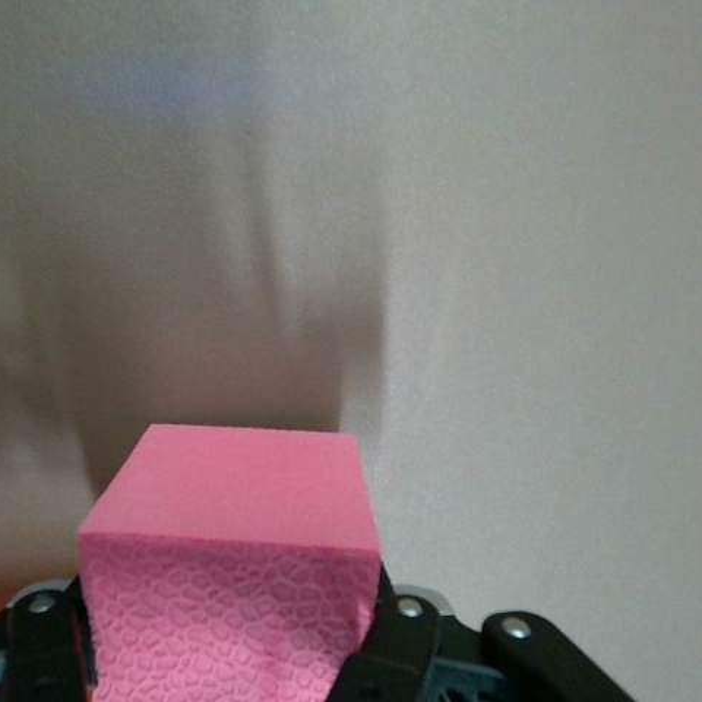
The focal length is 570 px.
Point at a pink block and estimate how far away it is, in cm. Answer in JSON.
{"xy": [230, 552], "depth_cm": 10.9}
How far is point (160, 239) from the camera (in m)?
0.153
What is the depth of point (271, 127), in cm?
14.6
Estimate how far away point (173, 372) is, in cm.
16.4
